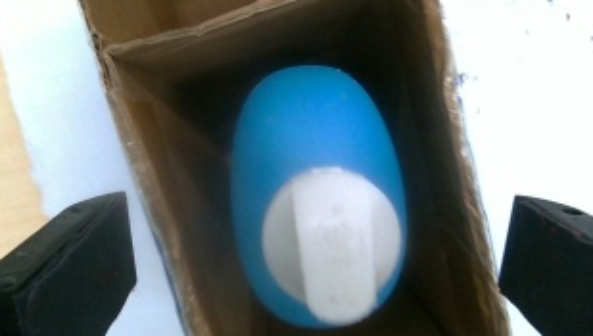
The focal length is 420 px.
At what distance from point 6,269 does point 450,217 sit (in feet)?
0.429

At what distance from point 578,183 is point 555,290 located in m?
0.264

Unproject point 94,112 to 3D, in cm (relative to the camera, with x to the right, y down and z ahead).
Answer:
(-14.2, -3.9, 28.8)

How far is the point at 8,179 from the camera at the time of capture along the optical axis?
0.301 metres

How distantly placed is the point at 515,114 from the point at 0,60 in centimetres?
36.8

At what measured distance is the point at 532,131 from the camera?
297 mm

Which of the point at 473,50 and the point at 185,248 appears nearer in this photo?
the point at 185,248

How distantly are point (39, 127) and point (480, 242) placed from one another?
0.961ft

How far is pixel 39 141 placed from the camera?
290 millimetres

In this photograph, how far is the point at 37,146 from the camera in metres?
0.291

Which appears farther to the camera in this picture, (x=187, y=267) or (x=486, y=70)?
(x=486, y=70)

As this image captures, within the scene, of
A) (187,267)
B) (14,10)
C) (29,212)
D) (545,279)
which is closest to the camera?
(545,279)

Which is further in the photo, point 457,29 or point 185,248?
point 457,29

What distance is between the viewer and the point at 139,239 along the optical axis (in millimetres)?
296

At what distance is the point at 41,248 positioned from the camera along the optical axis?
6.9cm

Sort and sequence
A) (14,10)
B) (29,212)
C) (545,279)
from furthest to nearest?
(29,212) > (14,10) > (545,279)

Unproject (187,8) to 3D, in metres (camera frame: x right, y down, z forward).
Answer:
(-0.074, -0.107, 0.280)

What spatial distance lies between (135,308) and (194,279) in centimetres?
20.0

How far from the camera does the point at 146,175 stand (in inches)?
4.96

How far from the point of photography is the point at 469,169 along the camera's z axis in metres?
0.132

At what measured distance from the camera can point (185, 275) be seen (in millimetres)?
128

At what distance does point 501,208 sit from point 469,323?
0.562ft

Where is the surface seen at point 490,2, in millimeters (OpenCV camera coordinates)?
(130, -111, 290)
